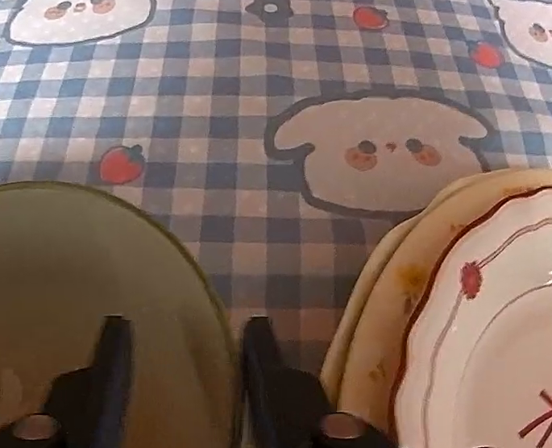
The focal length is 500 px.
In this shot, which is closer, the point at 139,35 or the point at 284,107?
the point at 284,107

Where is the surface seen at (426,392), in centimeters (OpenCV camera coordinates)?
(4.8, 5.2, 14.4)

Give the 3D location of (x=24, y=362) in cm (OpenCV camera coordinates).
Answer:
(-7.3, 4.2, 13.0)

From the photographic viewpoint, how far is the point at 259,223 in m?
0.221

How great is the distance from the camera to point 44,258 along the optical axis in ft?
0.426

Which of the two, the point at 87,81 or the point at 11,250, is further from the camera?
the point at 87,81

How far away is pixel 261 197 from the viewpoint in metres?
0.228

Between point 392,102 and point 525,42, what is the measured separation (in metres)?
0.130

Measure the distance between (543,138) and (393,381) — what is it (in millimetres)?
187

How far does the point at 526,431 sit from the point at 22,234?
188 millimetres

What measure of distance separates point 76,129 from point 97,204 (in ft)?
0.432

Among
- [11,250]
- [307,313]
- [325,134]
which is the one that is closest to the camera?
[11,250]

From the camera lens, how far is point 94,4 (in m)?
0.286

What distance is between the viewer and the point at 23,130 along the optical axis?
0.238 meters

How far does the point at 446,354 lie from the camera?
153 millimetres

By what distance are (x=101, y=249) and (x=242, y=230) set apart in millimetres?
96

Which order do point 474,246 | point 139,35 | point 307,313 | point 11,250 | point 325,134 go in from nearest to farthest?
point 11,250 < point 474,246 < point 307,313 < point 325,134 < point 139,35

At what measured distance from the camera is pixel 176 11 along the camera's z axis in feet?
0.927

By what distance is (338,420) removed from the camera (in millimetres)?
84

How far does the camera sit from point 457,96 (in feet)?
0.868

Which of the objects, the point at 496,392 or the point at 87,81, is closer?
the point at 496,392

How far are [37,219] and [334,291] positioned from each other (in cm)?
12.6

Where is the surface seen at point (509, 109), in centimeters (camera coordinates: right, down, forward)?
(13.9, -6.4, 26.3)
